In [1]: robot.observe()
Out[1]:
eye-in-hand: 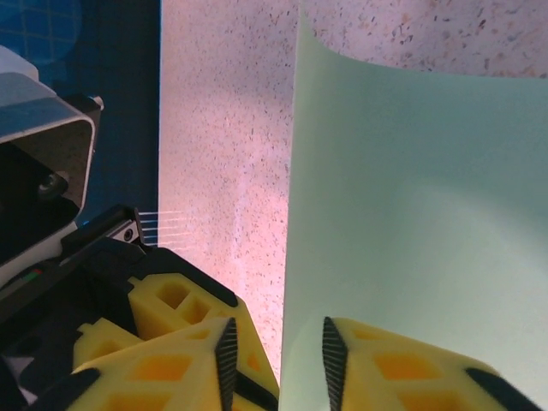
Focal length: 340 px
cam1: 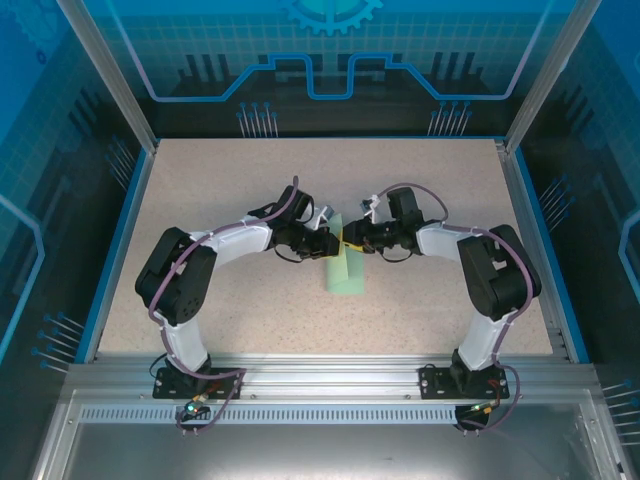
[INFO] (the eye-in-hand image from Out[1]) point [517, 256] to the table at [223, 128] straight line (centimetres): 28
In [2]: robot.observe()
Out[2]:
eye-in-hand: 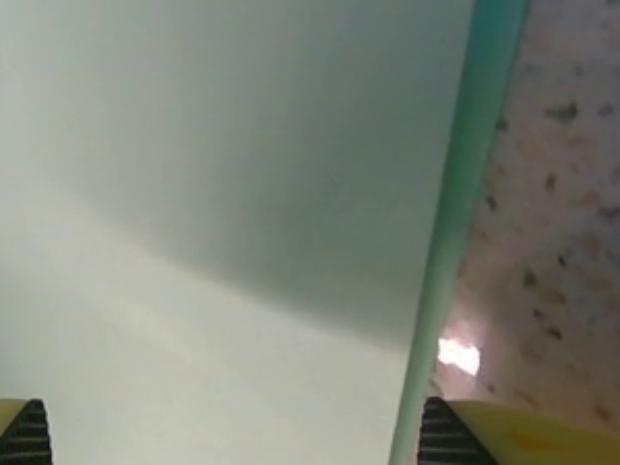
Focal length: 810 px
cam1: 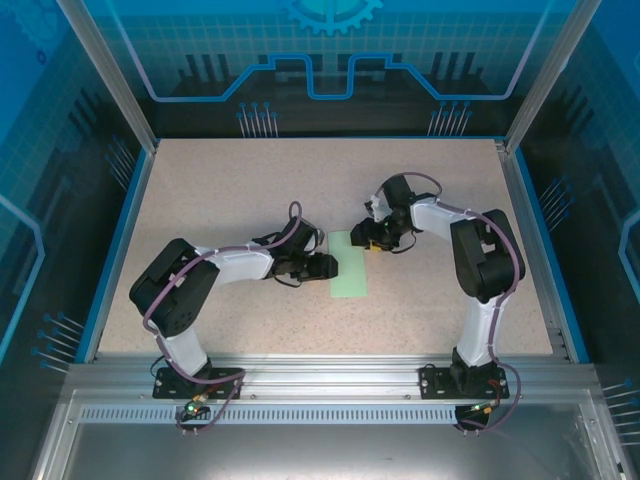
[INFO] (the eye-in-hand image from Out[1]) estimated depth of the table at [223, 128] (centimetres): 34
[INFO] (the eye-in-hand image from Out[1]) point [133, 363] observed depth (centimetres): 6
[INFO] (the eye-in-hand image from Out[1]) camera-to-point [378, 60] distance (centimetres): 16
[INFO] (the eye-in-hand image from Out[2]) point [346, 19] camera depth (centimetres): 9
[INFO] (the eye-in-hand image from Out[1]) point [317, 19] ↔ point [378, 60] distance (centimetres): 6
